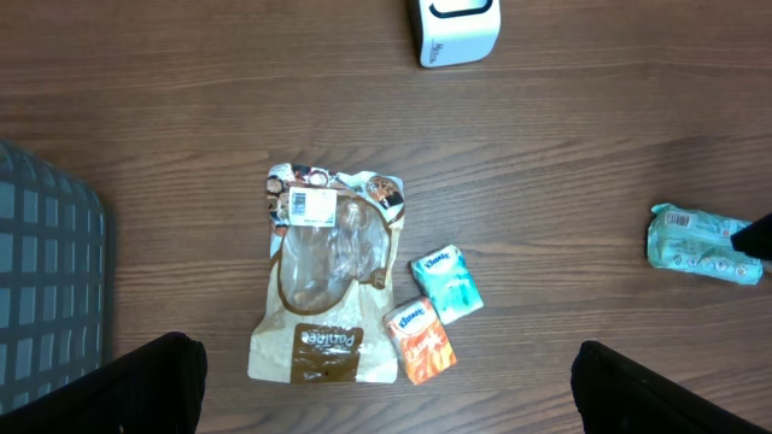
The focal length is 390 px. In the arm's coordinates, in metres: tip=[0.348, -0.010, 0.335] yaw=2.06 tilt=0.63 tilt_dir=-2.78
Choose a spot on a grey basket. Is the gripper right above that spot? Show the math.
Grey basket: pixel (50, 277)
Spot straight below the gripper: (358, 300)
Gap right in the image: about -0.241 m
Gap up in the image: about 0.017 m
Image right, in the arm's axes = (cos(yaw), sin(yaw)) = (cos(2.06), sin(2.06)) = (-0.470, 0.883)
Image up, in the arm's axes = (-sin(yaw), cos(yaw)) = (-0.883, -0.470)
Move = gap right * image right + gap up * image up = -0.241 * (-0.470, 0.883) + 0.017 * (-0.883, -0.470) = (0.098, -0.221) m
New position = tip + move = (0.348, -0.010) + (0.098, -0.221) = (0.446, -0.231) m
Length of the move = sqrt(0.098^2 + (-0.221)^2) = 0.242 m
Lined up (within 0.02 m)? 0.242 >= 0.02, so no
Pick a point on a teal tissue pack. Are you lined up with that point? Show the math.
Teal tissue pack: pixel (446, 283)
Spot straight below the gripper: (358, 300)
Gap right in the image: about 0.092 m
Gap up in the image: about 0.018 m
Image right, in the arm's axes = (cos(yaw), sin(yaw)) = (cos(2.06), sin(2.06)) = (-0.470, 0.883)
Image up, in the arm's axes = (-sin(yaw), cos(yaw)) = (-0.883, -0.470)
Move = gap right * image right + gap up * image up = 0.092 * (-0.470, 0.883) + 0.018 * (-0.883, -0.470) = (-0.059, 0.073) m
New position = tip + move = (0.348, -0.010) + (-0.059, 0.073) = (0.289, 0.063) m
Length of the move = sqrt((-0.059)^2 + 0.073^2) = 0.094 m
Lined up (within 0.02 m)? 0.094 >= 0.02, so no
